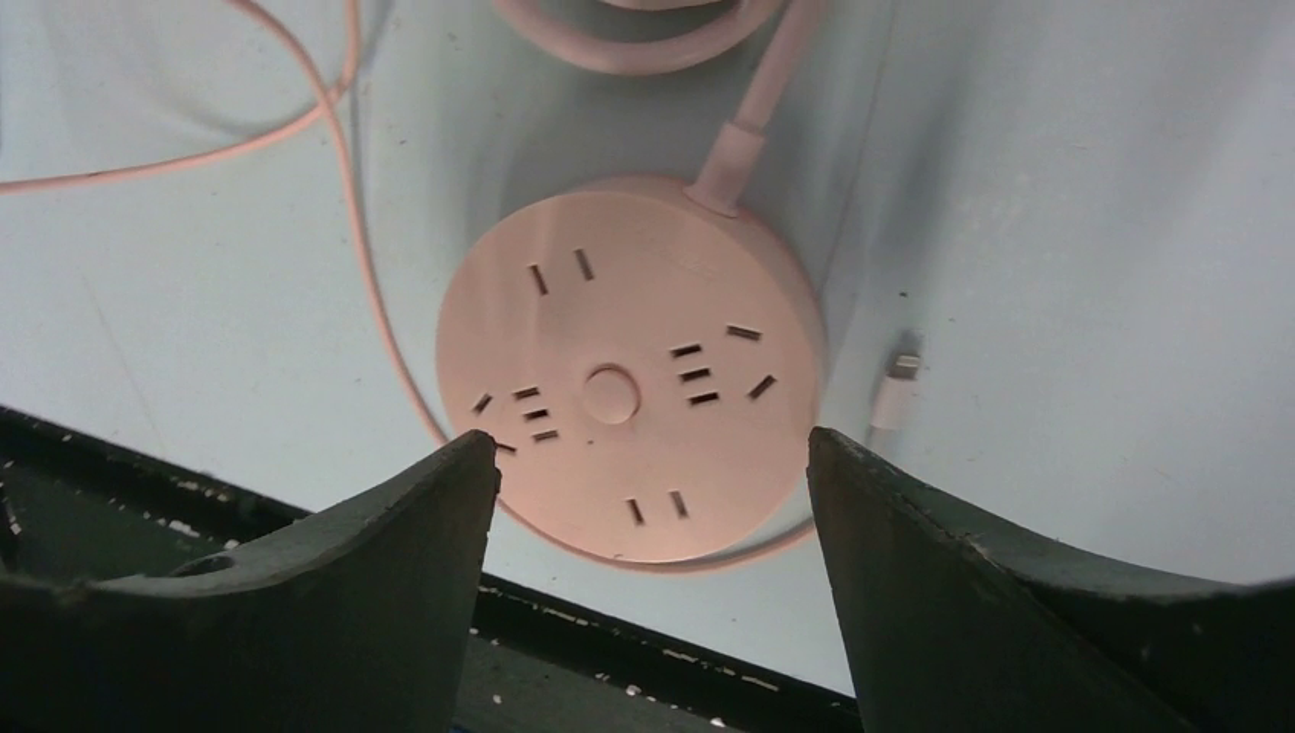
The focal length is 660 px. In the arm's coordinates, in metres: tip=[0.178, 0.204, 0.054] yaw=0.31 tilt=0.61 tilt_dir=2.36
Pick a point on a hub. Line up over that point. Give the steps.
Hub: at (626, 374)
Going straight down, the gripper lands at: (668, 420)
Error right in the picture ≈ -0.011 m
Error up in the picture ≈ 0.011 m
Picture right, in the arm's axes = (cos(yaw), sin(yaw)) = (cos(0.31), sin(0.31)) = (0.952, 0.305)
Picture up, in the arm's axes = (-sin(yaw), cos(yaw)) = (-0.305, 0.952)
Move = error right * picture right + error up * picture up = -0.011 * (0.952, 0.305) + 0.011 * (-0.305, 0.952) = (-0.014, 0.007) m
New position = tip + move = (0.178, 0.204) + (-0.014, 0.007) = (0.164, 0.211) m
Distance to move = sqrt((-0.014)^2 + 0.007^2) = 0.016 m
Already lined up (within 0.02 m)? 0.016 < 0.02, so yes
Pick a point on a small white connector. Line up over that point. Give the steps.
Small white connector: at (901, 379)
Going straight down, the gripper lands at: (668, 420)
Error right in the picture ≈ 0.054 m
Error up in the picture ≈ 0.007 m
Picture right, in the arm's axes = (cos(yaw), sin(yaw)) = (cos(0.31), sin(0.31)) = (0.952, 0.305)
Picture up, in the arm's axes = (-sin(yaw), cos(yaw)) = (-0.305, 0.952)
Move = error right * picture right + error up * picture up = 0.054 * (0.952, 0.305) + 0.007 * (-0.305, 0.952) = (0.049, 0.023) m
New position = tip + move = (0.178, 0.204) + (0.049, 0.023) = (0.227, 0.227) m
Distance to move = sqrt(0.049^2 + 0.023^2) = 0.054 m
Already lined up (within 0.02 m)? 0.054 >= 0.02, so no
